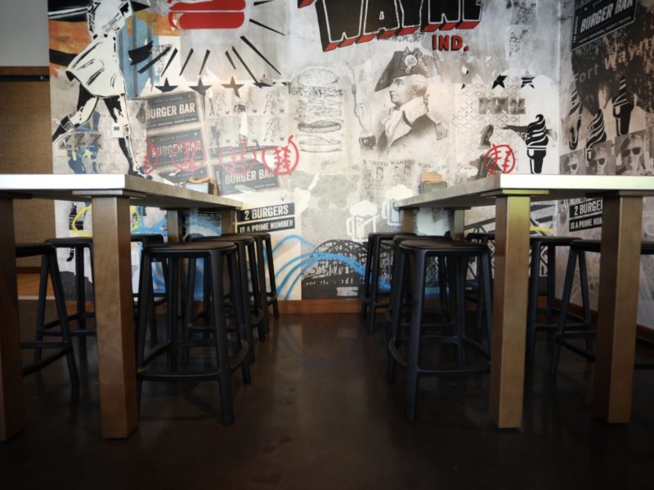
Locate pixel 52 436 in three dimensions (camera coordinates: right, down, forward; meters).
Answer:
(-1.05, 0.73, 1.43)

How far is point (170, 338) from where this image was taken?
1.83 metres

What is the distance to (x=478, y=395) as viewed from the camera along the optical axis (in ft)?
5.80

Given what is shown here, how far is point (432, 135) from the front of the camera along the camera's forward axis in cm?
336

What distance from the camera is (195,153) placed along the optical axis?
334 cm

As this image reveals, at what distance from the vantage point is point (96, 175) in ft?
4.20

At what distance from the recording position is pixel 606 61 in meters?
2.82

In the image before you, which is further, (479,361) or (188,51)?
(188,51)

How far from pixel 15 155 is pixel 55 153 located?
3542 millimetres

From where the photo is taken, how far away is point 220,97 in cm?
331

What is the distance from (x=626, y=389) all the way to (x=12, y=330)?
2.41m

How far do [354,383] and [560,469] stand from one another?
92 centimetres

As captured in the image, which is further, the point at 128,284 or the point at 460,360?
the point at 460,360

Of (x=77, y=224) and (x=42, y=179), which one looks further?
(x=77, y=224)

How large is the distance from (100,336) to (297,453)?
0.83 meters

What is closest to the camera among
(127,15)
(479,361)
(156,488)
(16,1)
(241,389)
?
(156,488)

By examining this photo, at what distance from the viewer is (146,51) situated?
3.27 metres

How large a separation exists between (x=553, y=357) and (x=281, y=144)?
101 inches

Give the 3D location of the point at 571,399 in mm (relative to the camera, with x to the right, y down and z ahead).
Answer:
(1121, 709, 1718)

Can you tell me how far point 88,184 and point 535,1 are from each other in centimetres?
387

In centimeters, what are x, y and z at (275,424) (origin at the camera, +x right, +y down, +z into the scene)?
(-21, 72, 151)

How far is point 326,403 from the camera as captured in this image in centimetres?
169

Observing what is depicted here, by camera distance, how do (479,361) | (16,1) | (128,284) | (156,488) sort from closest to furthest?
(156,488), (128,284), (479,361), (16,1)
